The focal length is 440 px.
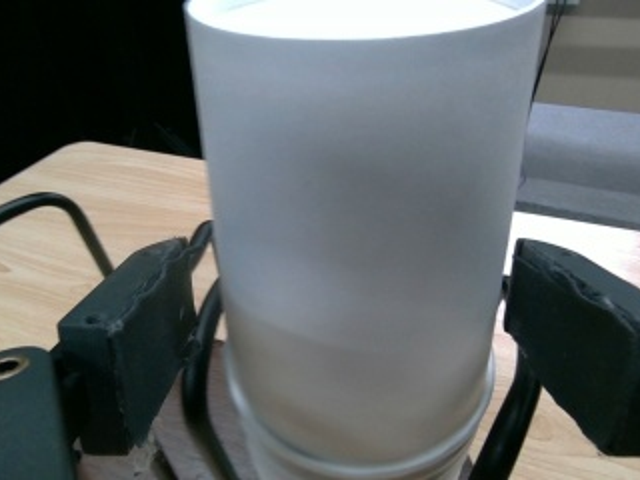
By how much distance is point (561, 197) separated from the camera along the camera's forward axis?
1.52 metres

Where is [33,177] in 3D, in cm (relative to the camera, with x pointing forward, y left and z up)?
(45.0, 30.2, 6.6)

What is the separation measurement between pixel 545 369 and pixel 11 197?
492 millimetres

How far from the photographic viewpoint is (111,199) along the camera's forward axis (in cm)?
40.8

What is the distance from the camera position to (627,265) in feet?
1.01

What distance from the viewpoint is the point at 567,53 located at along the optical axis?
3.927 ft

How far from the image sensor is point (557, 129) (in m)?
1.89

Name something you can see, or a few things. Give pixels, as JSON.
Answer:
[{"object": "dark wooden holder", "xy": [205, 427]}]

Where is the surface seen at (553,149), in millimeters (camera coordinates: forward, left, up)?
(1757, -939, 367)

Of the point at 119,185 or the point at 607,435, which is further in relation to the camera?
the point at 119,185

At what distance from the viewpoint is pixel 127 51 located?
1.24 metres

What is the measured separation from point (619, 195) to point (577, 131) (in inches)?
18.77

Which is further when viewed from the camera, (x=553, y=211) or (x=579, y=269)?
(x=553, y=211)

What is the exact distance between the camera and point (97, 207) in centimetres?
39.9

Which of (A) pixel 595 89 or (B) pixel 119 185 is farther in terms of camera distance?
(A) pixel 595 89

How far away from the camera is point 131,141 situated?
1403 mm

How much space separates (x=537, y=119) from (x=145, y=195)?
1.99 meters

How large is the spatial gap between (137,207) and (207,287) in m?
0.14
